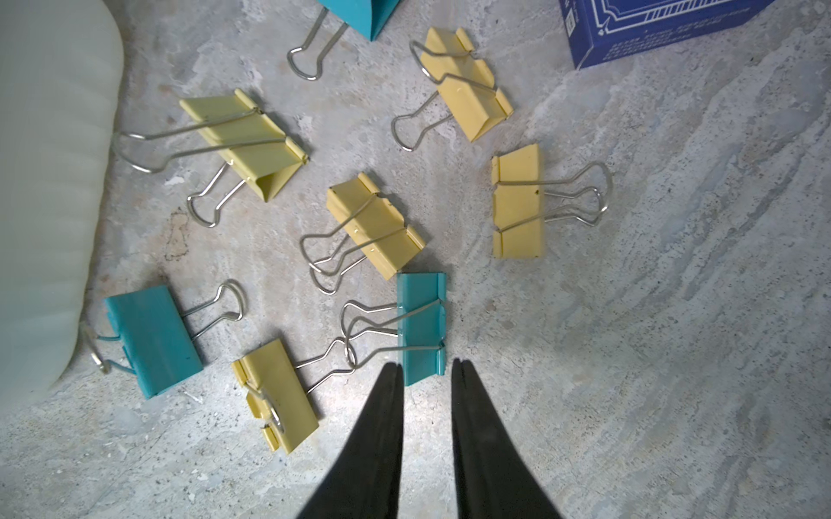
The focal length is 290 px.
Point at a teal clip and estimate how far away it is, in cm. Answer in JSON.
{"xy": [421, 329], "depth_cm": 15.3}
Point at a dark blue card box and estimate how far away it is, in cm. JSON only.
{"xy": [652, 27], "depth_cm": 14.6}
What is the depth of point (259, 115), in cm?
16.3
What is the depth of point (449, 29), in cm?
16.8
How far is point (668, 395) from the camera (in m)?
0.16
